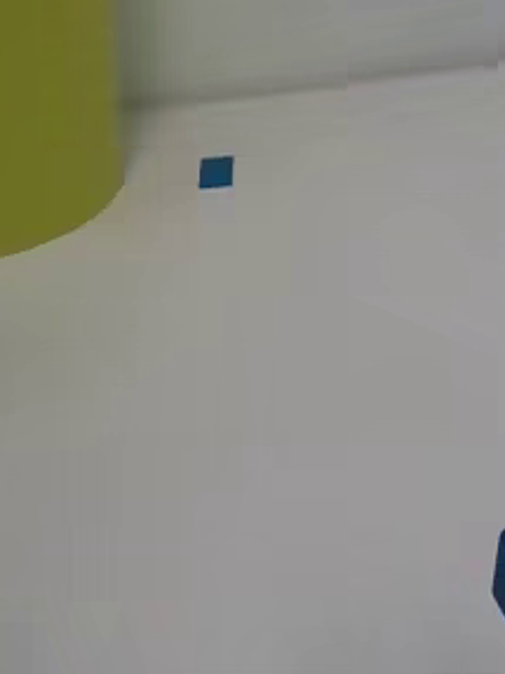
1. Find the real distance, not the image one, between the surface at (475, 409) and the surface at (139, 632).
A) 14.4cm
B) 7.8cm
A)
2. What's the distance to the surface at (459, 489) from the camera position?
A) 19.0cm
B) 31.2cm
B)
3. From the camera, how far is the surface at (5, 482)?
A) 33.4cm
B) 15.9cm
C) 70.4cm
A)
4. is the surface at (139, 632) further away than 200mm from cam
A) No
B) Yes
B)
